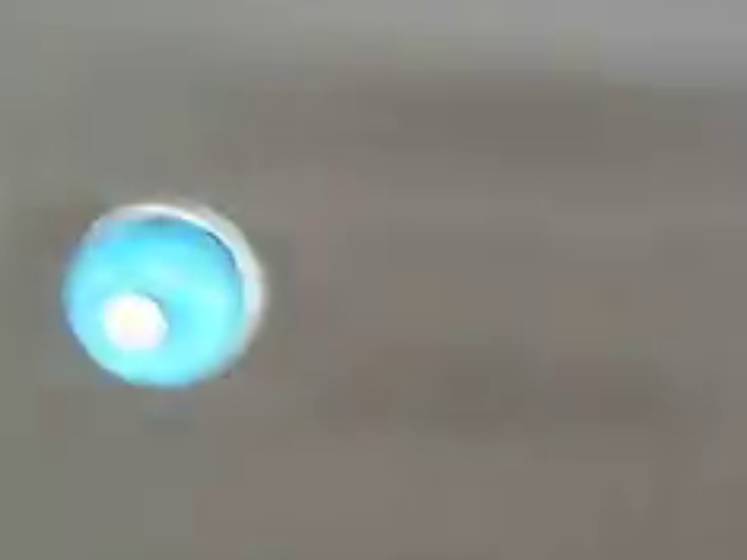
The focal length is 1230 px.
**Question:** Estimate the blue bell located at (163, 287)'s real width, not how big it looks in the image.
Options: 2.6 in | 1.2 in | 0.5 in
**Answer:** 2.6 in

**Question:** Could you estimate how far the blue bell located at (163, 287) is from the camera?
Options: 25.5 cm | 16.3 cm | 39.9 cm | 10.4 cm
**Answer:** 39.9 cm

